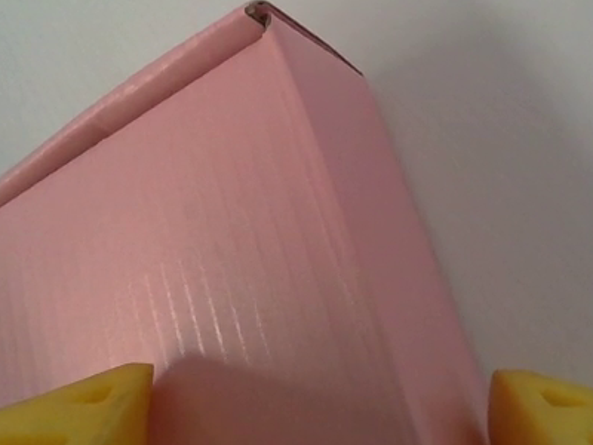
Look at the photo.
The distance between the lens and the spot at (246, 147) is 85 millimetres.
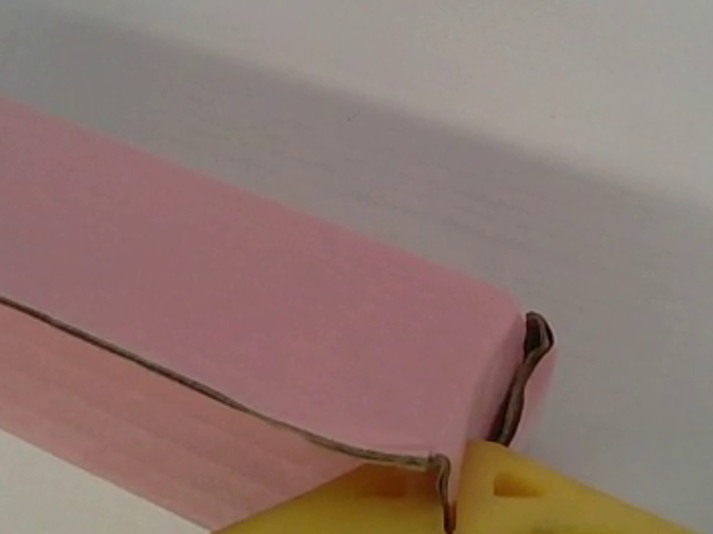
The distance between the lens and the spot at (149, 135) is 244 millimetres.
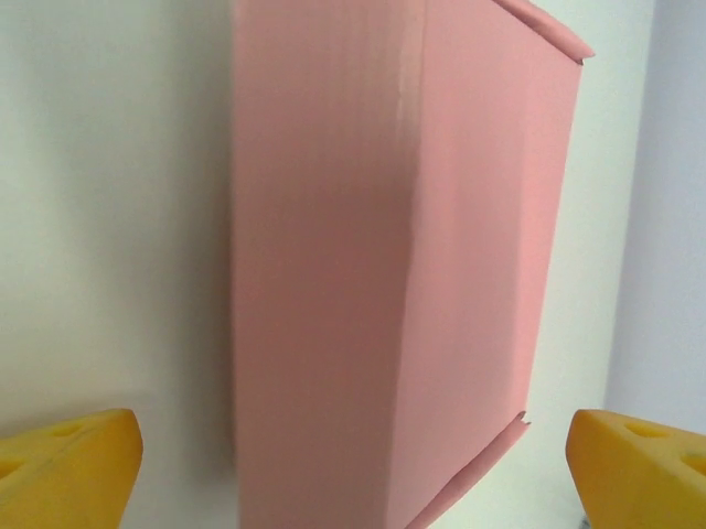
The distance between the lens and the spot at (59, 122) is 79 millimetres.
